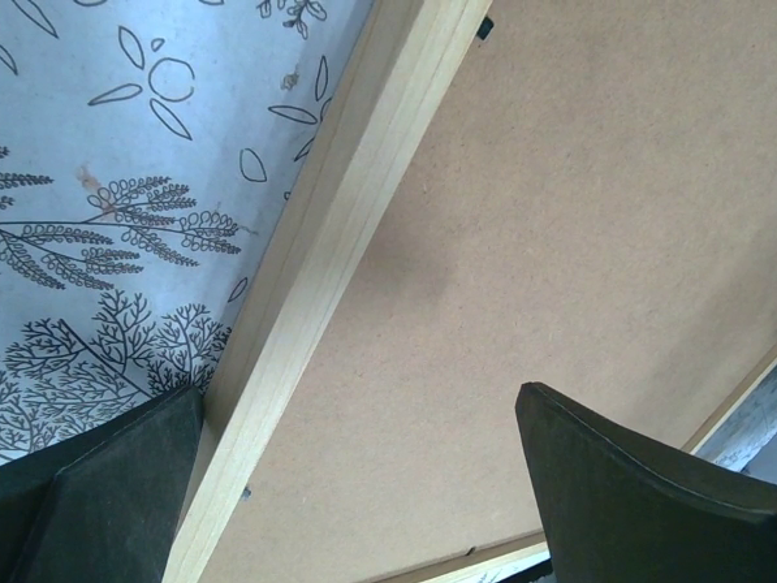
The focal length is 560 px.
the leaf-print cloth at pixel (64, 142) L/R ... left
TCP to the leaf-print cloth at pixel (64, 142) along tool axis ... 6 mm
